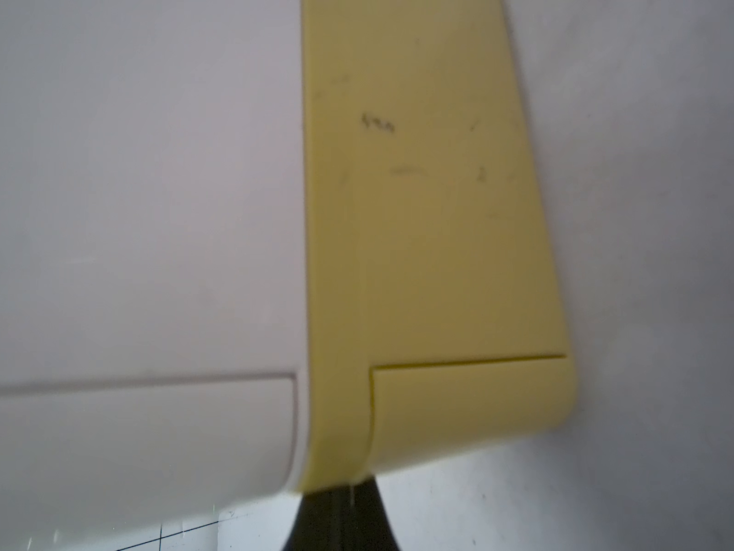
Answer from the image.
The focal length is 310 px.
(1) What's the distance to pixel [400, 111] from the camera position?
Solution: About 6.8 cm from the camera.
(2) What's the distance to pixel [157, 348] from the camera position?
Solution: About 4.0 cm from the camera.
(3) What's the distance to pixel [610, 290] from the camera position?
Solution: About 7.9 cm from the camera.
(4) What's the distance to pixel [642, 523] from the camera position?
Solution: About 7.1 cm from the camera.
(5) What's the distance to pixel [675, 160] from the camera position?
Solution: About 7.1 cm from the camera.
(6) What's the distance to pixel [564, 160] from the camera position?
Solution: About 8.9 cm from the camera.
